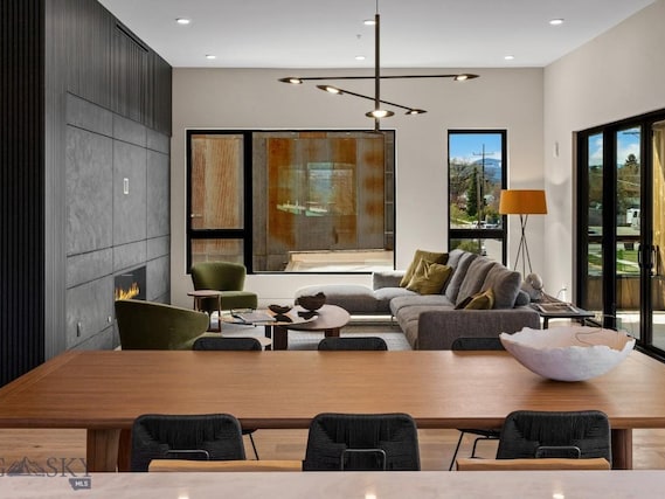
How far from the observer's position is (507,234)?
34.1 ft

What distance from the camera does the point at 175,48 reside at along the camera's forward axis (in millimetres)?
8903

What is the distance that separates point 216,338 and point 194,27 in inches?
196

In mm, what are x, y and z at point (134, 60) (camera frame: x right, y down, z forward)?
(-1982, -1900, 8245)

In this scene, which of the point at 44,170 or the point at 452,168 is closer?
the point at 44,170

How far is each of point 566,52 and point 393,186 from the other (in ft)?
8.64

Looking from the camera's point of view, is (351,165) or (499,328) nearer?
(499,328)

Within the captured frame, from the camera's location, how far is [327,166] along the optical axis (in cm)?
1056

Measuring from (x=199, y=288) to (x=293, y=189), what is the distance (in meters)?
2.06

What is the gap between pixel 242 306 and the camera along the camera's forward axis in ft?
29.7

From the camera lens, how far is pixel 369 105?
10363 mm

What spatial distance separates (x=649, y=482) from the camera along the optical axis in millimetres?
1366

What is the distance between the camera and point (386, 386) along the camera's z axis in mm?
2806

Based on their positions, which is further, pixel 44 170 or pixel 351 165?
pixel 351 165

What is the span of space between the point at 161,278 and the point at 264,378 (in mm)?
7003

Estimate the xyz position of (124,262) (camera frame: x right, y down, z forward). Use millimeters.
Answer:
(-1968, 122, 7773)

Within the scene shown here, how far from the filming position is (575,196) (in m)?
9.09

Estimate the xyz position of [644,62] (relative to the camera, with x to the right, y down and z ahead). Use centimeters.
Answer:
(267, -160, 707)

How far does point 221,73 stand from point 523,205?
401 cm

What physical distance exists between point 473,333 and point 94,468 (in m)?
3.57

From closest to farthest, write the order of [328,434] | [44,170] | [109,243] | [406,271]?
[328,434]
[44,170]
[109,243]
[406,271]

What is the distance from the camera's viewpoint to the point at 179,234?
1023 cm

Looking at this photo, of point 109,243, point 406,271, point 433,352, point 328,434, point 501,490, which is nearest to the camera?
point 501,490
